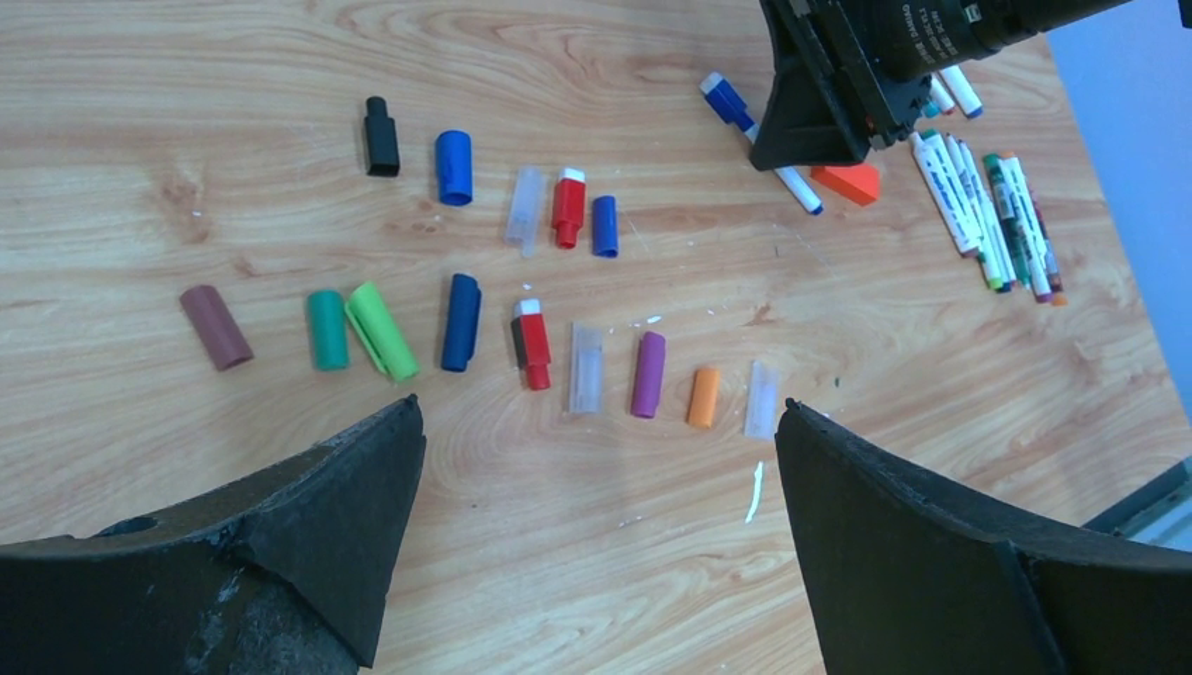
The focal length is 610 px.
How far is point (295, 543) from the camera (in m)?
0.086
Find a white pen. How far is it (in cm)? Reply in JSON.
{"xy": [957, 83], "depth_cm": 50.9}
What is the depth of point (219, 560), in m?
0.069
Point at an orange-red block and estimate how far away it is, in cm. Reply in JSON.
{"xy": [855, 182], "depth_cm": 40.4}
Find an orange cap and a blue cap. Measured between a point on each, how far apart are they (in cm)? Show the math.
Orange cap: at (702, 411), depth ≈ 31.0 cm
Blue cap: at (453, 146), depth ≈ 27.2 cm
Offset in the image plane ≈ 17.0 cm
Depth offset = 31.0 - 27.2 = 3.8 cm
Total distance = √(offset in the image plane² + depth offset²) = √(17.0² + 3.8²) = 17.4 cm
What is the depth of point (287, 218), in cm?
24.6
